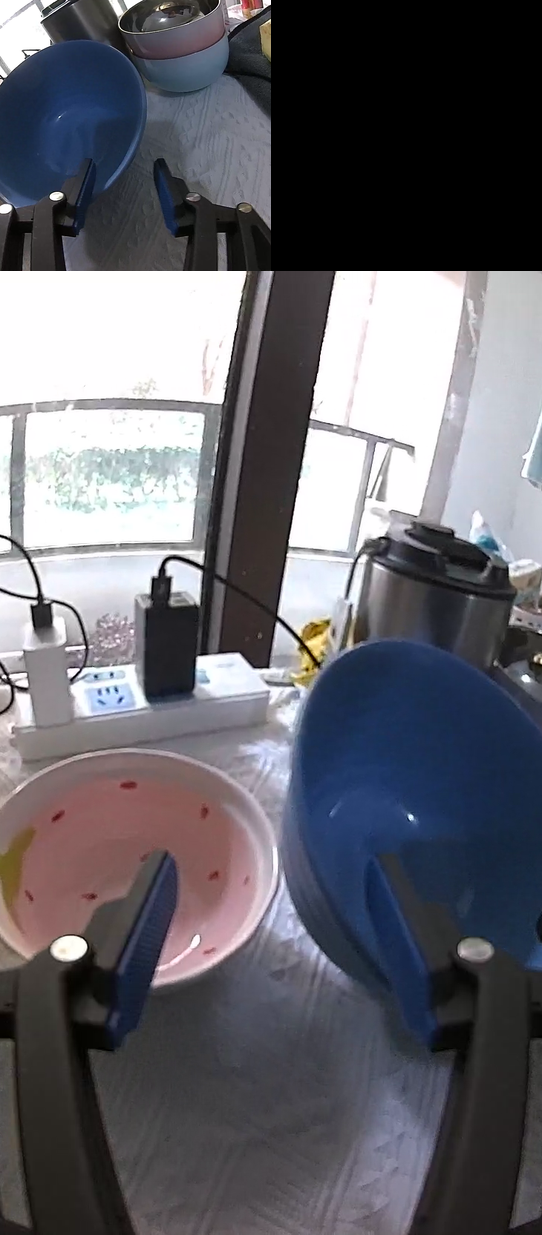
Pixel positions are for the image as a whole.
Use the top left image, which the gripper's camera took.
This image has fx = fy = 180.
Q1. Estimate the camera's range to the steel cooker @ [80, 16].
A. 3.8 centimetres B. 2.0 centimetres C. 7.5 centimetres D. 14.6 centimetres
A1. D.

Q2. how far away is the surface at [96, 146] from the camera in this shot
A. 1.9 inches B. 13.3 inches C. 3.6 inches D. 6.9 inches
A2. D.

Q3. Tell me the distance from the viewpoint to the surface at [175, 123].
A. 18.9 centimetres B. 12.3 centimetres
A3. A.

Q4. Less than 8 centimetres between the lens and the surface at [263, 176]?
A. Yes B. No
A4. B.

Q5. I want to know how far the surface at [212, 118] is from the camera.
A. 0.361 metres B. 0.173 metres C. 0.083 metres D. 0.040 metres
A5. B.

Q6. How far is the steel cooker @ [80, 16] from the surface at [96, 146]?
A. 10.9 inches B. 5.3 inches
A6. B.

